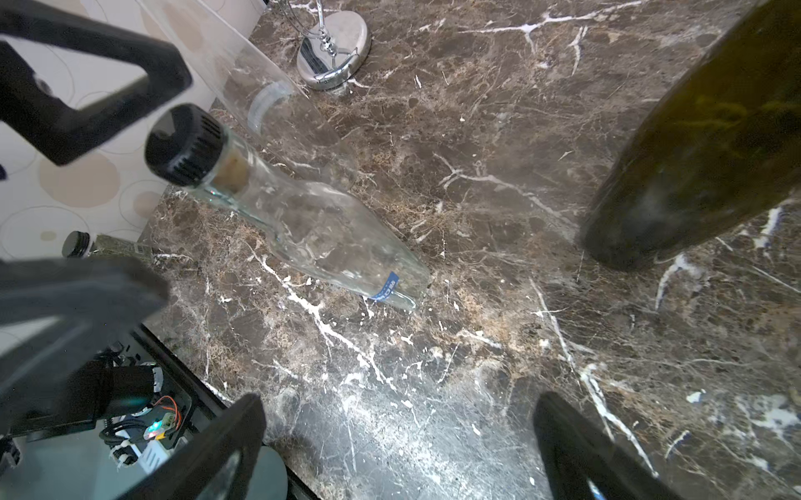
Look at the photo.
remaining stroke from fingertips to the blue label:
145mm.
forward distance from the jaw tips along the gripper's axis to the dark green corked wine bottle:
74mm.
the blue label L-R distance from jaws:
Left by 7mm.
